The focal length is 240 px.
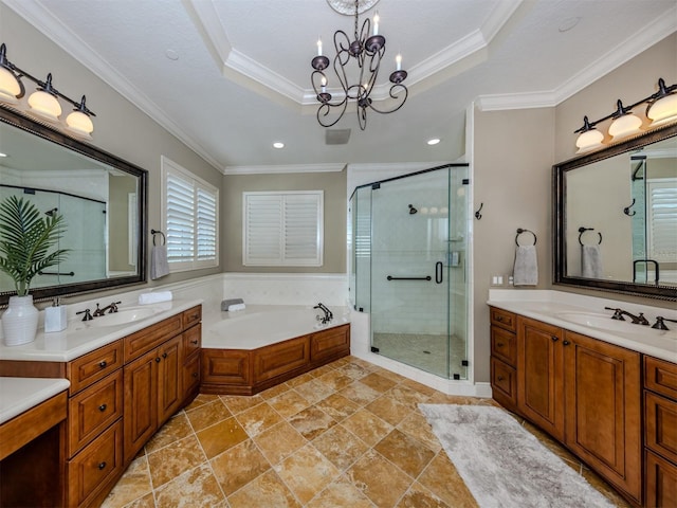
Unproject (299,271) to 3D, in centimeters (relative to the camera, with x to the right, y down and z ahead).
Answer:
(-60, 27, 377)

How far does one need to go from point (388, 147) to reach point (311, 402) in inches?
116

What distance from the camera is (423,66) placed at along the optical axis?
1.93 meters

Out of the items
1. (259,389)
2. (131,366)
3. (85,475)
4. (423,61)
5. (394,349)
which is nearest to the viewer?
(85,475)

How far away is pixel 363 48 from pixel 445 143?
2132 millimetres

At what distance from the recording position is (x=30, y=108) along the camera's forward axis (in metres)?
1.30

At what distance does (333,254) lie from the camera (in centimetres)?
375

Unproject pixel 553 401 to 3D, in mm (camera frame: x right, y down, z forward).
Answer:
(1451, 995, 1627)

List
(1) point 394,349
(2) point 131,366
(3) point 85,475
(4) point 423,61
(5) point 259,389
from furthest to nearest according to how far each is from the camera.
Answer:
1. (1) point 394,349
2. (5) point 259,389
3. (4) point 423,61
4. (2) point 131,366
5. (3) point 85,475

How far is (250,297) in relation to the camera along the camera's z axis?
376 centimetres

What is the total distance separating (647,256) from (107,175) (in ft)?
12.5

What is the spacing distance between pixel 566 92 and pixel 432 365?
2.72m

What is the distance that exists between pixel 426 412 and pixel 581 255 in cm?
179

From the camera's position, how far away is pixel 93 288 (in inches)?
67.7

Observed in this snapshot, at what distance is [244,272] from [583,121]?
413cm

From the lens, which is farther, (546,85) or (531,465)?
(546,85)

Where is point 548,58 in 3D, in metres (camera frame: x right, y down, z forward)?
(1.51, -1.40, 1.73)

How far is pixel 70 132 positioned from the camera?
1528mm

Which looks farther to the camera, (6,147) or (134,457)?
(134,457)

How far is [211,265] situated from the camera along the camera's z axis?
11.3 ft

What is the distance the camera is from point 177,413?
6.41ft

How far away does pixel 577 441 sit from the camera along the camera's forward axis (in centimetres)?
150

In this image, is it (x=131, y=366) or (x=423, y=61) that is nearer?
(x=131, y=366)
